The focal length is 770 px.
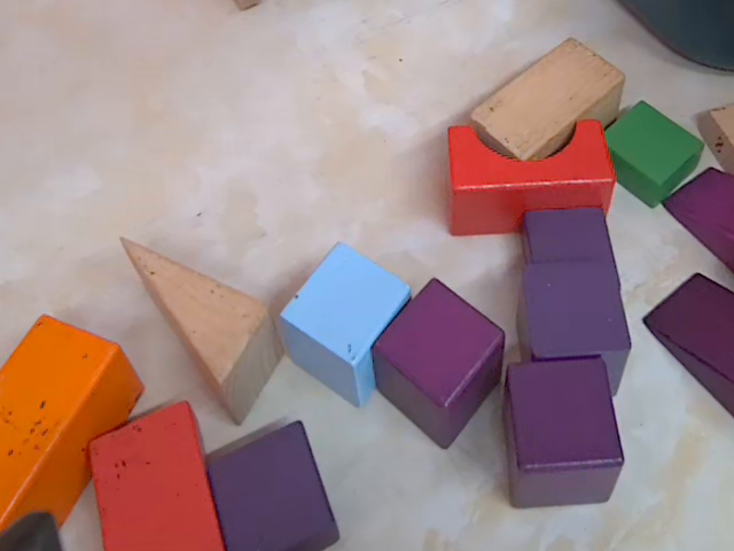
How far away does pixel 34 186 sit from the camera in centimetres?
32.0

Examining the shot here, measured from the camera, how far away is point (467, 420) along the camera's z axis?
0.251 m

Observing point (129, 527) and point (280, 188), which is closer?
point (129, 527)

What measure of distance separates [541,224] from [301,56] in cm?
14.0

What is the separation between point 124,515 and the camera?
23.7 cm

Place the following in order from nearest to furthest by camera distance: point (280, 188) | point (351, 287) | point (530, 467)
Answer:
point (530, 467) < point (351, 287) < point (280, 188)

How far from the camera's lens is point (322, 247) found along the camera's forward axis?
294 mm

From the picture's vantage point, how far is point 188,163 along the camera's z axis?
31.9 cm

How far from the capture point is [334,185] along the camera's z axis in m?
0.307

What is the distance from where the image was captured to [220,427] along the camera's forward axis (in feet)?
0.866

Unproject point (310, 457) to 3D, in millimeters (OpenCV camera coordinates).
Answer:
(-15, 46, 241)

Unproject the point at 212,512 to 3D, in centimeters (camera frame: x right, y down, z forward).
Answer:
(-4.1, 5.8, 23.5)

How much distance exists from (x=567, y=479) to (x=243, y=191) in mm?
159

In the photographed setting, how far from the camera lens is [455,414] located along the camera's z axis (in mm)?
239

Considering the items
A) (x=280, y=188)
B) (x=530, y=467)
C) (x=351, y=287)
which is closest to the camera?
(x=530, y=467)

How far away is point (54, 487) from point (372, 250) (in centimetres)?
11.9

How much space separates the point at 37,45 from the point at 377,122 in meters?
0.168

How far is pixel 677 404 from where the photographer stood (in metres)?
0.252

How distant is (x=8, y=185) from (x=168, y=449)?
0.139 m

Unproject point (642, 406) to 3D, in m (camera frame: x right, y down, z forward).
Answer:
(0.089, 0.038, 0.253)

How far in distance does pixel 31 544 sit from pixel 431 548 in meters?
0.156

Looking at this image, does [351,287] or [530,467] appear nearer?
[530,467]
